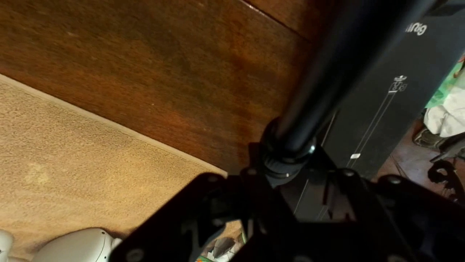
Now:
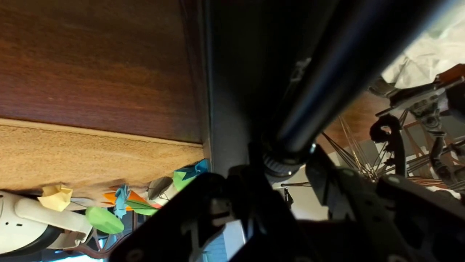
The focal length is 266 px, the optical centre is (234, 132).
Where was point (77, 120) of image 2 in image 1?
[206, 153]
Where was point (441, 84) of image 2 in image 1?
out of view
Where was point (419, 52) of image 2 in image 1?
[454, 106]
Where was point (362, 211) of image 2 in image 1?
on the gripper
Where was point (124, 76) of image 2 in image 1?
[257, 116]
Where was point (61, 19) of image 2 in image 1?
[247, 74]
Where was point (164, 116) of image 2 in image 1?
hidden
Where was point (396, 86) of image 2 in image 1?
[441, 135]
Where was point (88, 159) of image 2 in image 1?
hidden
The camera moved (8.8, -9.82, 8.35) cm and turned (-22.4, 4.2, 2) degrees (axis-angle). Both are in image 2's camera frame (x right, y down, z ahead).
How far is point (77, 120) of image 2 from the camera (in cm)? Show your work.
Match in image 1: (206, 153)
Lens distortion: small
Corrected for the turn = (206, 153) rotated by (22.4, -4.2, -2) degrees = (183, 47)
Parallax in x = 183 − 77 = 106 px
Pixels from centre = 183 − 234 = -51 px
Depth = (focal length × move right − pixels from centre × move ahead) ÷ parallax = (266 × 8.8 − (-51) × 8.35) ÷ 106 = (2340.8 − (-425.85)) ÷ 106 = 2766.65 ÷ 106 = 26.1 cm
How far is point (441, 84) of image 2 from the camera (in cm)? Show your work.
Match in image 1: out of view, so can't triangulate
Estimated depth ≈ 24.7 cm
